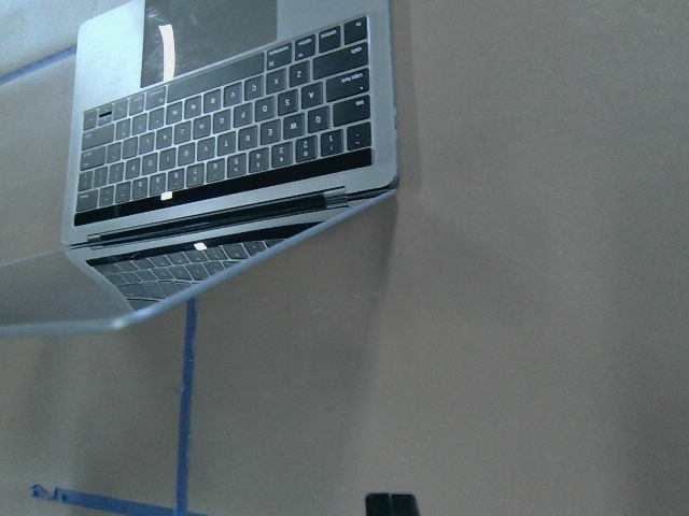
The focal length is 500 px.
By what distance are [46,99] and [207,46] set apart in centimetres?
21.1

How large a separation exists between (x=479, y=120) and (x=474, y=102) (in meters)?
0.01

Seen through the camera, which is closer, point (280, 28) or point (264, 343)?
point (264, 343)

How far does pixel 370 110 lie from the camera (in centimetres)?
30.9

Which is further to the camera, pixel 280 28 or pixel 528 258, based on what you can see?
pixel 280 28

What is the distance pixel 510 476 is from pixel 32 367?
0.39 meters

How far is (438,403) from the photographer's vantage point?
0.27m

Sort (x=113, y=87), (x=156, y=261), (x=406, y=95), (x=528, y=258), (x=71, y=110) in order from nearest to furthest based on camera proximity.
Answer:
1. (x=528, y=258)
2. (x=406, y=95)
3. (x=156, y=261)
4. (x=113, y=87)
5. (x=71, y=110)

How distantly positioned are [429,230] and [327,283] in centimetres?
7.1

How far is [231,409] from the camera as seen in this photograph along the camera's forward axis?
0.33 meters

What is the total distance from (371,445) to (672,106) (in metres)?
0.23

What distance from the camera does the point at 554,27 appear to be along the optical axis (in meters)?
0.28

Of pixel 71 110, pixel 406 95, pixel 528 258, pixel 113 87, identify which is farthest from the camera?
pixel 71 110

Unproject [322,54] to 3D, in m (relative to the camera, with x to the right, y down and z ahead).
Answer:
(-0.016, -0.136, 0.335)

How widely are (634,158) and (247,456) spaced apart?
279 mm

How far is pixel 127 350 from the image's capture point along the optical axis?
0.38 m

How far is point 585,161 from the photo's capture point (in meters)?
0.26

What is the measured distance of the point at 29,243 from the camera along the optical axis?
18.05 inches

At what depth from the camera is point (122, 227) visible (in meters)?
0.39

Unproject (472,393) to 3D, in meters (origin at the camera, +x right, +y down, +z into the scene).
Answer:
(0.066, 0.072, 0.262)

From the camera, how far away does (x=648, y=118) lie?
247 millimetres

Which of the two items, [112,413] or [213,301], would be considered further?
[112,413]

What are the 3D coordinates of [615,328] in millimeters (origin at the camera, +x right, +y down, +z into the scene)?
(129, 34, 238)
